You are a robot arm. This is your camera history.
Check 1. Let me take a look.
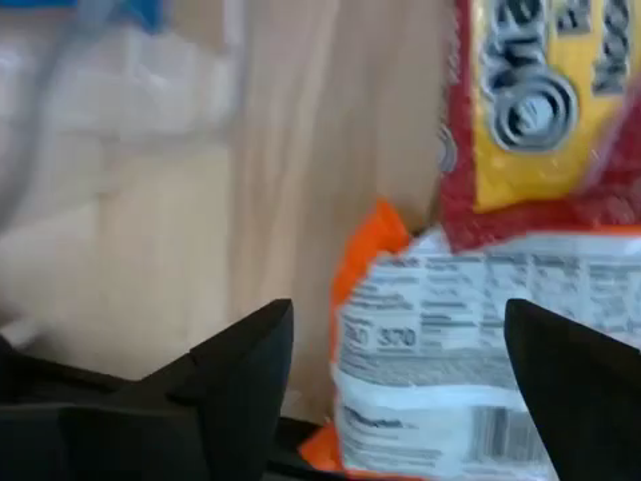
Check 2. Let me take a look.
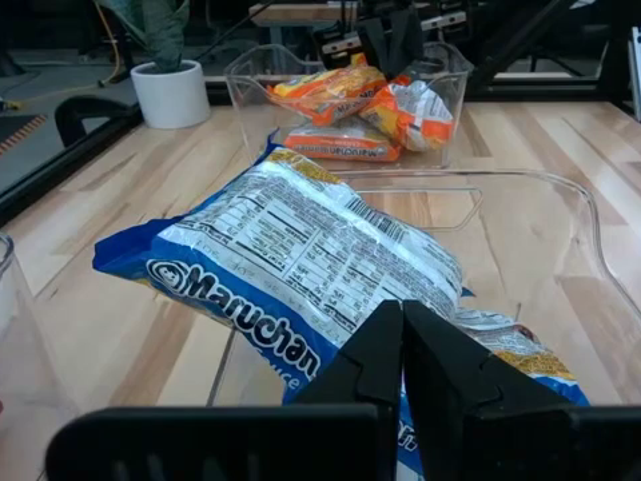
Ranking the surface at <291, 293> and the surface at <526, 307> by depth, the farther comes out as the surface at <526, 307>.
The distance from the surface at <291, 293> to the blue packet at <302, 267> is 12 mm.
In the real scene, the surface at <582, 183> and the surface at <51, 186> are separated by 585 mm, point to point.
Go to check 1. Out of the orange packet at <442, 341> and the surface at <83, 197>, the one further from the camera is the surface at <83, 197>.
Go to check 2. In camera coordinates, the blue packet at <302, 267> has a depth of 163 mm.
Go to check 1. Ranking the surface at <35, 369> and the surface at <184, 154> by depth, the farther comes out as the surface at <35, 369>.
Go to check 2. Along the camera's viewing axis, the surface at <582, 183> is 440 mm out.
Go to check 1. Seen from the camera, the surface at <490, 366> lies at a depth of 132 mm.
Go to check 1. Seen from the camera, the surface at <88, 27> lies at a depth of 152 mm.
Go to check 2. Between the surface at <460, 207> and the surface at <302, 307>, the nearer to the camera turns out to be the surface at <302, 307>.
